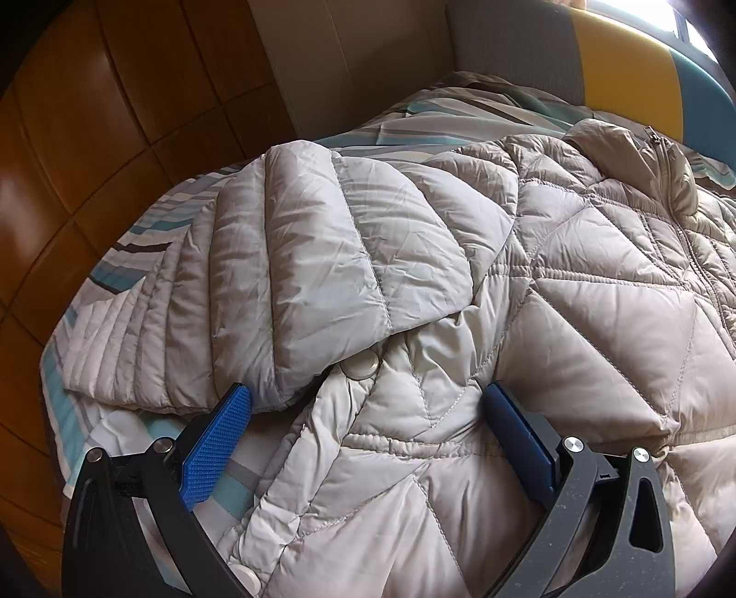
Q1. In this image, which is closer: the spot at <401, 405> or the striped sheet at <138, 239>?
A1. That would be the spot at <401, 405>.

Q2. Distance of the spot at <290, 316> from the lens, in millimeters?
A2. The depth is 105mm.

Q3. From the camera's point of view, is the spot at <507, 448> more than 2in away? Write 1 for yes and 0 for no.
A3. 1

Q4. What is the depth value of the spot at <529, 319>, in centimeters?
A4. Estimated at 10.4cm.

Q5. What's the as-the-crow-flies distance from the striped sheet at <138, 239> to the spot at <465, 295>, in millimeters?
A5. 537mm

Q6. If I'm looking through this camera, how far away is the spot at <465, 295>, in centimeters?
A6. The depth is 11.2cm.

